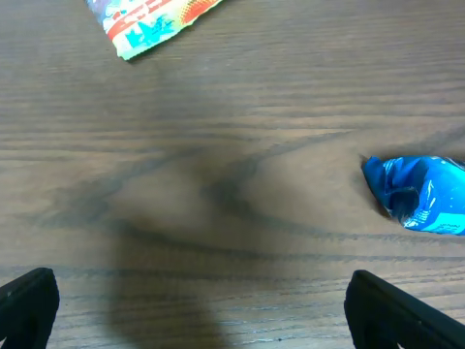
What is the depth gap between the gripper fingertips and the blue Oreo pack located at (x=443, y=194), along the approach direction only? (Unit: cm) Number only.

7.2

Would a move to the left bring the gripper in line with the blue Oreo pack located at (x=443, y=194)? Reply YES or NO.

NO.

